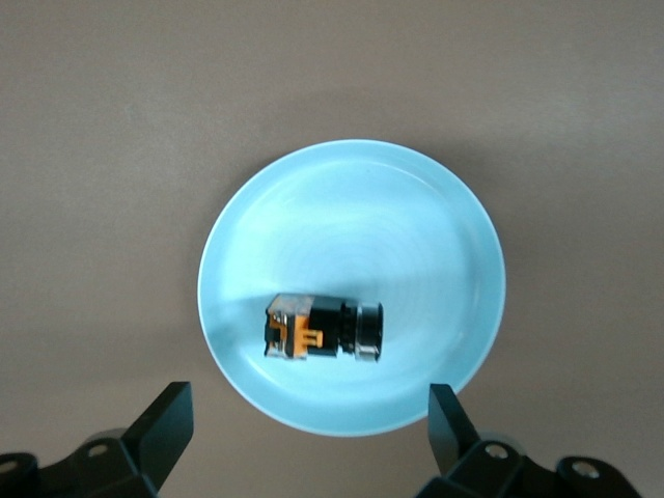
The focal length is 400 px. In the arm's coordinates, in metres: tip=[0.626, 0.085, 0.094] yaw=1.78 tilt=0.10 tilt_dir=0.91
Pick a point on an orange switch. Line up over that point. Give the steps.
Orange switch: pixel (323, 329)
Spot straight below the gripper: (309, 345)
Offset right in the picture: about 0.008 m
Offset up in the picture: about 0.010 m
Picture right, in the arm's axes = (cos(yaw), sin(yaw)) = (cos(1.78), sin(1.78)) = (-0.208, 0.978)
Picture up, in the arm's axes = (-sin(yaw), cos(yaw)) = (-0.978, -0.208)
Move = offset right * picture right + offset up * picture up = 0.008 * (-0.208, 0.978) + 0.010 * (-0.978, -0.208) = (-0.011, 0.006) m
Target = tip + move = (0.626, 0.085) + (-0.011, 0.006) = (0.615, 0.091) m
Distance to move = sqrt((-0.011)^2 + 0.006^2) = 0.013 m
Lined up before the move (within 0.02 m)? 0.013 < 0.02, so yes
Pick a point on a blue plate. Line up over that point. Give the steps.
Blue plate: pixel (353, 217)
Spot straight below the gripper: (309, 345)
Offset right in the picture: about 0.029 m
Offset up in the picture: about 0.069 m
Picture right, in the arm's axes = (cos(yaw), sin(yaw)) = (cos(1.78), sin(1.78)) = (-0.208, 0.978)
Picture up, in the arm's axes = (-sin(yaw), cos(yaw)) = (-0.978, -0.208)
Move = offset right * picture right + offset up * picture up = 0.029 * (-0.208, 0.978) + 0.069 * (-0.978, -0.208) = (-0.074, 0.014) m
Target = tip + move = (0.626, 0.085) + (-0.074, 0.014) = (0.552, 0.099) m
Distance to move = sqrt((-0.074)^2 + 0.014^2) = 0.075 m
Lined up before the move (within 0.02 m)? 0.075 >= 0.02, so no
